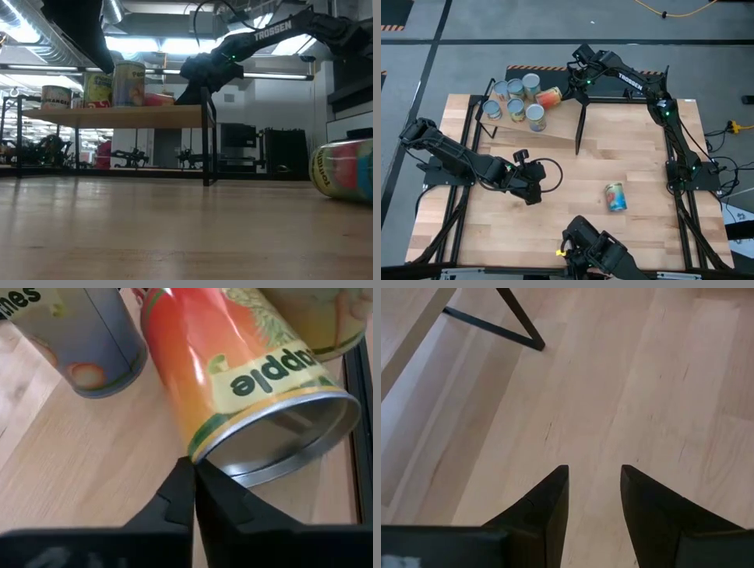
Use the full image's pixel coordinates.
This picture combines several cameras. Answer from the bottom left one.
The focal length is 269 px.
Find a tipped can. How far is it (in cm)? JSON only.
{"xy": [251, 378], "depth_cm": 9.6}
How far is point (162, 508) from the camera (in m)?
0.07
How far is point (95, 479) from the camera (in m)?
0.16
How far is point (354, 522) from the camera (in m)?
0.23
